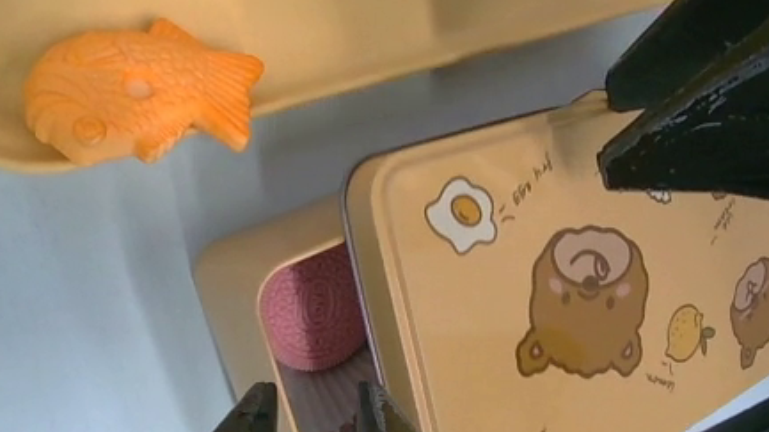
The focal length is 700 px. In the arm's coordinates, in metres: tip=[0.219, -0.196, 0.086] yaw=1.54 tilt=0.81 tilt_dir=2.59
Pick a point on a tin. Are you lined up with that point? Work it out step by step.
Tin: pixel (231, 280)
Where the gripper would land, going straight down: (239, 350)
Error right in the image ~ -0.001 m
Error up in the image ~ 0.019 m
Image right, in the arm's axes = (cos(yaw), sin(yaw)) = (cos(1.54), sin(1.54)) = (0.031, 1.000)
Image up, in the arm's axes = (-sin(yaw), cos(yaw)) = (-1.000, 0.031)
Move = error right * image right + error up * image up = -0.001 * (0.031, 1.000) + 0.019 * (-1.000, 0.031) = (-0.019, 0.000) m
Target = tip + move = (0.219, -0.196) + (-0.019, 0.000) = (0.200, -0.196) m
Length of the move = sqrt((-0.019)**2 + 0.000**2) = 0.019 m
Lined up (within 0.02 m)? 0.019 < 0.02, so yes
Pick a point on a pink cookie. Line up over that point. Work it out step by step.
Pink cookie: pixel (313, 312)
Where the gripper would land, going straight down: (239, 350)
Error right in the image ~ 0.029 m
Error up in the image ~ 0.005 m
Image right, in the arm's axes = (cos(yaw), sin(yaw)) = (cos(1.54), sin(1.54)) = (0.031, 1.000)
Image up, in the arm's axes = (-sin(yaw), cos(yaw)) = (-1.000, 0.031)
Move = error right * image right + error up * image up = 0.029 * (0.031, 1.000) + 0.005 * (-1.000, 0.031) = (-0.004, 0.029) m
Target = tip + move = (0.219, -0.196) + (-0.004, 0.029) = (0.215, -0.167) m
Length of the move = sqrt((-0.004)**2 + 0.029**2) = 0.029 m
Lined up already (within 0.02 m)? 0.029 >= 0.02, so no
